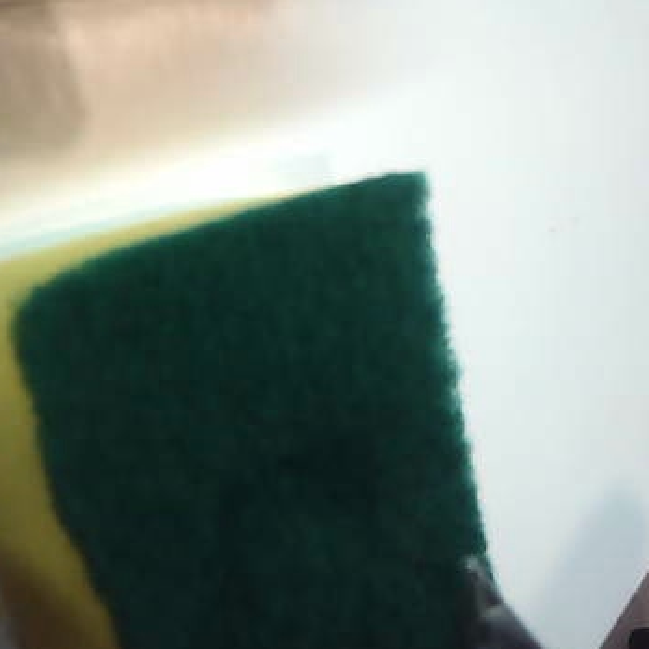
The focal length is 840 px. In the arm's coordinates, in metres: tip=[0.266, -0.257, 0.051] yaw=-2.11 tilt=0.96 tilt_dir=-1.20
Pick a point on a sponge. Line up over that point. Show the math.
Sponge: at (238, 377)
Going straight down, the gripper lands at: (211, 600)
Error right in the image ≈ 0.000 m
Error up in the image ≈ 0.024 m
Image right, in the arm's axes = (cos(yaw), sin(yaw)) = (cos(-2.11), sin(-2.11)) = (-0.513, -0.858)
Image up, in the arm's axes = (-sin(yaw), cos(yaw)) = (0.858, -0.513)
Move = error right · image right + error up · image up = 0.000 · (-0.513, -0.858) + 0.024 · (0.858, -0.513) = (0.021, -0.012) m
Goal = tip + move = (0.266, -0.257) + (0.021, -0.012) = (0.287, -0.269) m
Distance to move = √(0.021² + (-0.012)²) = 0.024 m
Lined up to begin with (within 0.02 m)? 0.024 ≥ 0.02, so no
